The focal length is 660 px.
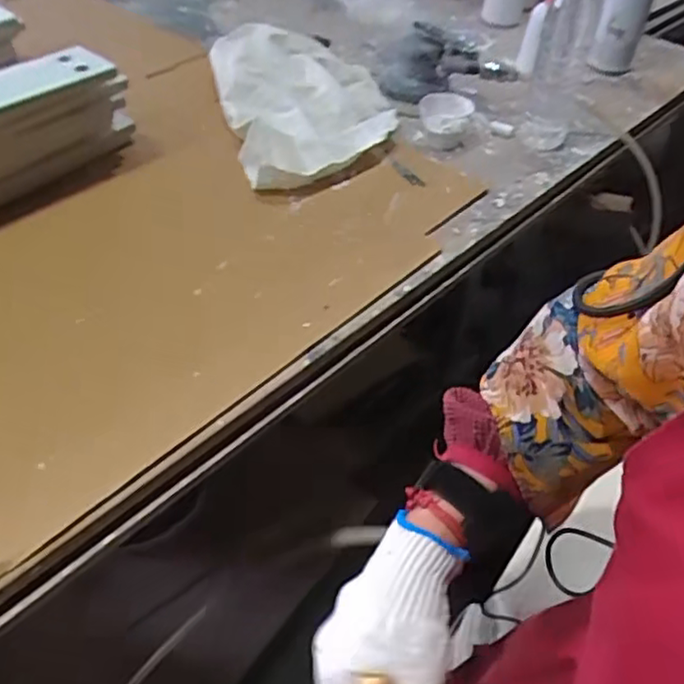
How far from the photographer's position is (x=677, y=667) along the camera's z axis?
0.176 meters

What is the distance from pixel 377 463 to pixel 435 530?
38.17 inches

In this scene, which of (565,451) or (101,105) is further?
(101,105)

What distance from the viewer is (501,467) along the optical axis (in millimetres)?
380

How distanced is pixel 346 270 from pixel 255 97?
34.6cm

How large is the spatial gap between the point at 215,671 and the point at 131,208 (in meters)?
0.619

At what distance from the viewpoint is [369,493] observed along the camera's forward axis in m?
1.333

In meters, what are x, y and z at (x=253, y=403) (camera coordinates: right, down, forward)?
(-0.073, 0.050, 0.541)

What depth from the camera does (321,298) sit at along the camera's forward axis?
2.065 feet

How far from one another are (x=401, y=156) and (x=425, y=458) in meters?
0.756

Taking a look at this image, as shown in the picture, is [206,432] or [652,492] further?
[206,432]

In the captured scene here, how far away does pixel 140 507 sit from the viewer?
1.606ft

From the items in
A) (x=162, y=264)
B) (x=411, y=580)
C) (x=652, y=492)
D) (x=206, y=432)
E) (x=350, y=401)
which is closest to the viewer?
(x=652, y=492)

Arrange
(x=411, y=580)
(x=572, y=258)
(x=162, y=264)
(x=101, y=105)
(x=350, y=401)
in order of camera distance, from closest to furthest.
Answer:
(x=411, y=580), (x=162, y=264), (x=101, y=105), (x=350, y=401), (x=572, y=258)

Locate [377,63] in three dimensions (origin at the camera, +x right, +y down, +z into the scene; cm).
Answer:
(5.7, -44.3, 104.9)

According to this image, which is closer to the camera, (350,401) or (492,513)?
(492,513)

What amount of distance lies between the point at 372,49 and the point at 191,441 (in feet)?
2.794

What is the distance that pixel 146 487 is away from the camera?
0.492 meters

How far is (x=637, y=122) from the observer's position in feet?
3.029

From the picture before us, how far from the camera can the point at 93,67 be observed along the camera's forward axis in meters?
0.712

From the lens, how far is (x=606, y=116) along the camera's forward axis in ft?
3.072

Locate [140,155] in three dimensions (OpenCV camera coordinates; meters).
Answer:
(-0.254, -0.234, 0.829)

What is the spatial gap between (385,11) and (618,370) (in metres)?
0.992
